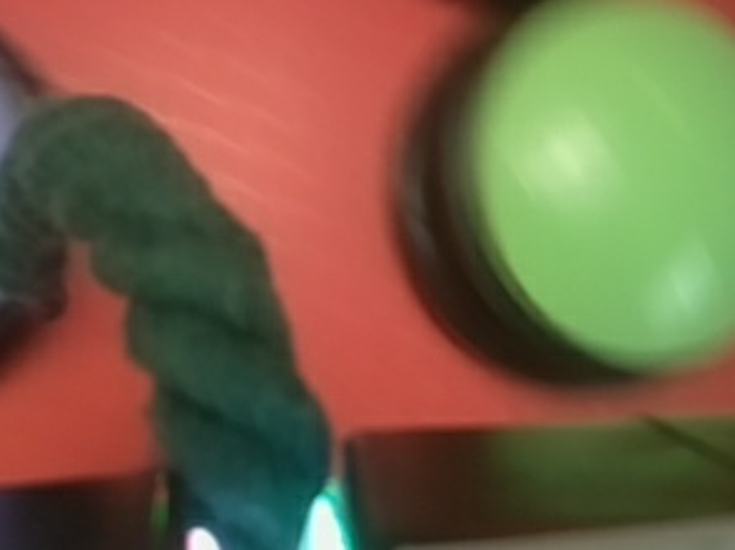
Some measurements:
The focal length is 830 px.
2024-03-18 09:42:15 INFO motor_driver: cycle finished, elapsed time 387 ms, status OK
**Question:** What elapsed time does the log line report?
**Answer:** 387 ms

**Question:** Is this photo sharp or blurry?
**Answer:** Blurry

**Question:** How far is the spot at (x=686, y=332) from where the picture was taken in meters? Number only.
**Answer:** 0.168

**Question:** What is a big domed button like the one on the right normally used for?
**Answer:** Pressing to trigger something

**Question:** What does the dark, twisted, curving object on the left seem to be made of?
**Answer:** It seems to be made of twisted fibre or yarn, like a thick rope.

